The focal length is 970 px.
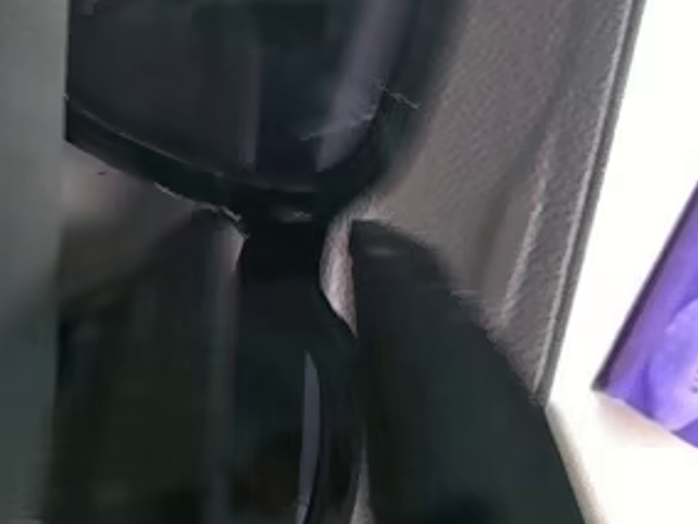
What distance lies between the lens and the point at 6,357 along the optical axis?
114 mm

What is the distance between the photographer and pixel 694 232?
0.845 feet

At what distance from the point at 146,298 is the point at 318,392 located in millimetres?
29

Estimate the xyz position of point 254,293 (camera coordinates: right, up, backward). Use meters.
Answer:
(-0.012, -0.004, -0.122)

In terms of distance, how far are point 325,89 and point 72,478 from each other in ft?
0.181

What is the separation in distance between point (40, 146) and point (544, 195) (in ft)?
0.222

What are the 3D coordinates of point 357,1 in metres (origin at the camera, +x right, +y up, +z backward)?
(0.001, 0.030, -0.113)

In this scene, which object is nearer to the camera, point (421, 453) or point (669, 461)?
point (421, 453)

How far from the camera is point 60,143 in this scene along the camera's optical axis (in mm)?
105

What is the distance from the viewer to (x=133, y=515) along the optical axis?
0.079 m

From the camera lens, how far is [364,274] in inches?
4.45

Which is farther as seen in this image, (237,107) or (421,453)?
(237,107)

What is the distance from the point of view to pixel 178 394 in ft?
0.299

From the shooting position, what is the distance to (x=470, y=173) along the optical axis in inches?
5.69

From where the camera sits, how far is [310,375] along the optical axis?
12.5 cm

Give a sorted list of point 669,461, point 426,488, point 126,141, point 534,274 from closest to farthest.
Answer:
point 426,488, point 126,141, point 534,274, point 669,461

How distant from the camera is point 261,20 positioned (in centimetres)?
11.2

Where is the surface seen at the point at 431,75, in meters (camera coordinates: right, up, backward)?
(0.010, 0.023, -0.119)

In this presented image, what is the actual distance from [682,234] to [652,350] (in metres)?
0.030

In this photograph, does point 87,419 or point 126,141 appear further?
point 126,141

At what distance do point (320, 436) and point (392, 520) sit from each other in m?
0.041

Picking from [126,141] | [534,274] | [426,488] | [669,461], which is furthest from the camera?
[669,461]
